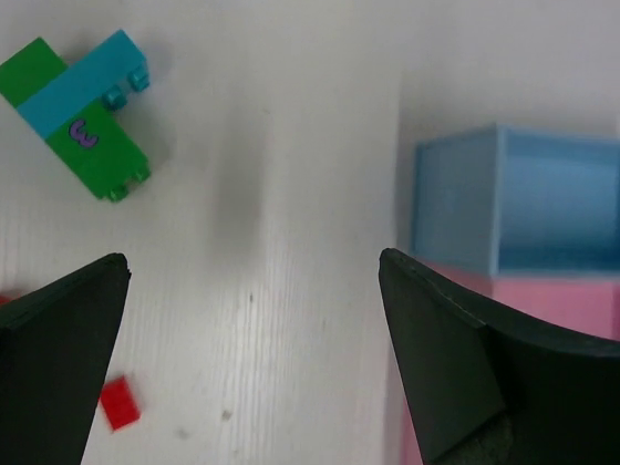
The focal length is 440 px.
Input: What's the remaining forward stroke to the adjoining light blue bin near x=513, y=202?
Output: 107 millimeters.
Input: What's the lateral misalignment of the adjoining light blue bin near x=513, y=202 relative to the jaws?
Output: 170 millimeters to the right.
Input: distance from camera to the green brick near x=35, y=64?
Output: 204 millimeters.
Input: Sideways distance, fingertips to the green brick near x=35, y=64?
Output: 103 millimeters to the left.
